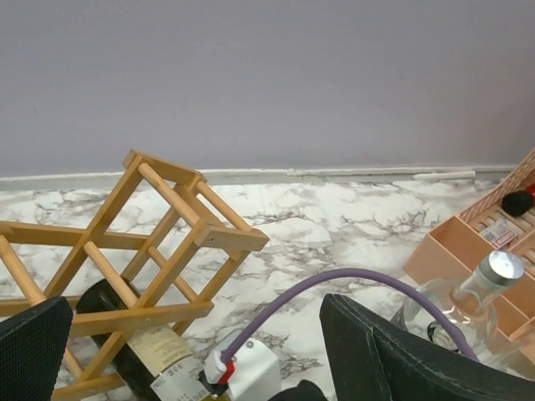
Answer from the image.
Of the gripper's right or left sides in the wrist camera view, which one has the silver cap seen at (502, 268)?

right

Suppose the silver cap seen at (502, 268) gets nudged to the left in the picture; would it end up more centred?

yes

